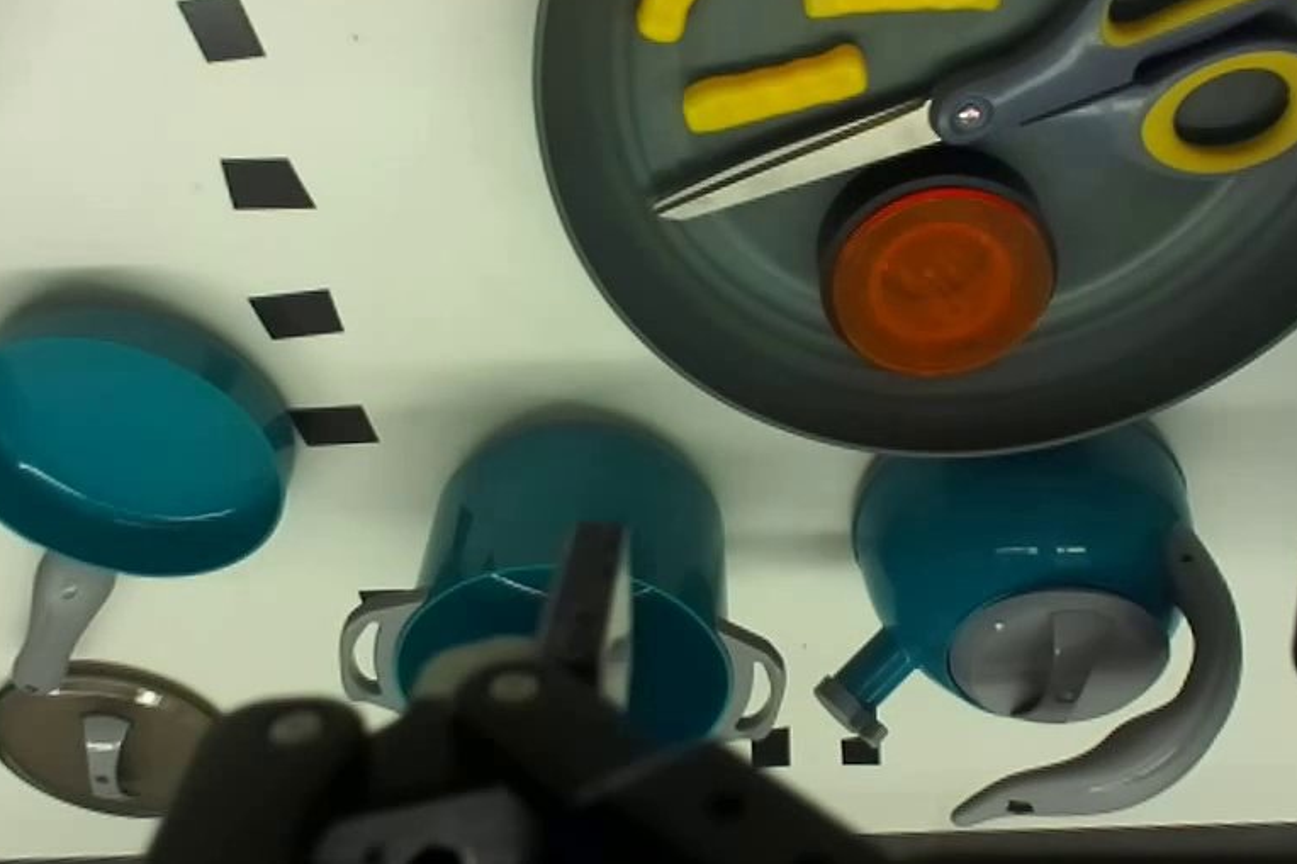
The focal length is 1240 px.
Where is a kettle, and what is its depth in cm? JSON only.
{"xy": [1031, 557], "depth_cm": 40.1}
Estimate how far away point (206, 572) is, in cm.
47.0
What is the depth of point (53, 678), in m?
0.52
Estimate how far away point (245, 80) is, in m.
0.37
